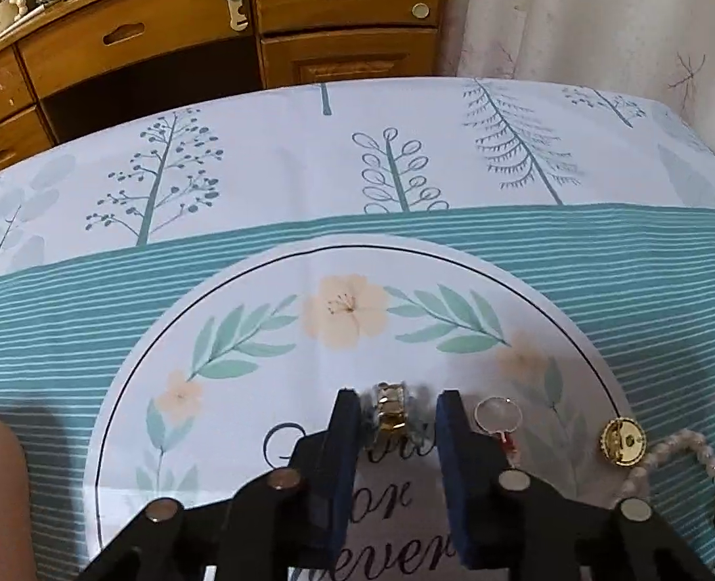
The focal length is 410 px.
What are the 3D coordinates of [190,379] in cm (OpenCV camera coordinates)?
(-6.2, 3.2, 13.7)

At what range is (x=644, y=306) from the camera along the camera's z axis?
148 millimetres

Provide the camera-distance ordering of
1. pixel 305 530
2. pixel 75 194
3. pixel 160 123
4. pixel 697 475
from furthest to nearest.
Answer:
pixel 160 123 > pixel 75 194 > pixel 697 475 > pixel 305 530

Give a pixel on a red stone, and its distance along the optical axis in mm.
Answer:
(498,418), 126 mm

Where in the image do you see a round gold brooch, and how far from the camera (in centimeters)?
(624, 441), 11.3 centimeters

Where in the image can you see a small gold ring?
(390,406)

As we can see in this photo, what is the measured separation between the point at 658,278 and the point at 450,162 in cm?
12.3

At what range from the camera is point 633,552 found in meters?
0.048

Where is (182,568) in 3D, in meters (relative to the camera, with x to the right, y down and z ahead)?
(-0.035, 0.053, 0.059)

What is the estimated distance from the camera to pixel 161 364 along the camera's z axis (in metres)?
0.140

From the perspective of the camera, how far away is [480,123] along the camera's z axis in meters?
0.226

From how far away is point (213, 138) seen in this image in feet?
0.734

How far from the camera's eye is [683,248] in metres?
0.169

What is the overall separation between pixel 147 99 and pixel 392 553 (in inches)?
35.33

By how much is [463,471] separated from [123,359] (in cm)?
13.3

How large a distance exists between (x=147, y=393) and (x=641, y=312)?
8.14 inches

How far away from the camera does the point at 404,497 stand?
11.2 centimetres

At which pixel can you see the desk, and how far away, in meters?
[688, 264], 0.162 meters

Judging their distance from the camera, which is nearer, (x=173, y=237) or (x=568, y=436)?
(x=568, y=436)

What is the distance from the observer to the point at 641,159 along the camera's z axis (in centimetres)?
21.3

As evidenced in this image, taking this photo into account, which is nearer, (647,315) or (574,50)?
(647,315)
